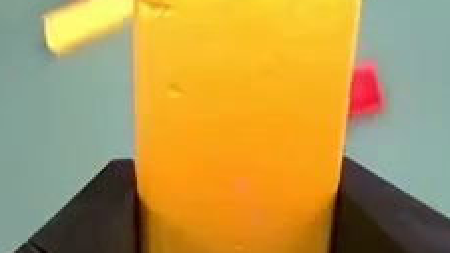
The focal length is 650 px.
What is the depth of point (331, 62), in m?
0.084
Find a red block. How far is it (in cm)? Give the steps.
Position in the image: (367, 82)
Opposite edges: (366, 113), (371, 60)
Span in pixels = √((371 - 366)² + (113 - 60)²) = 53 px
Real span ≈ 3.6 cm
Depth = focal length · real span / span in pixels = 650 · 3.6 / 53 = 44.2 cm
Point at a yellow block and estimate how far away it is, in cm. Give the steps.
Position in the image: (247, 8)
Opposite edges: (138, 143), (343, 143)
Span in pixels = 343 - 138 = 205 px
Real span ≈ 2.8 cm
Depth = focal length · real span / span in pixels = 650 · 2.8 / 205 = 8.9 cm
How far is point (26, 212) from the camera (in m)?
0.501
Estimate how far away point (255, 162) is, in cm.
8.9
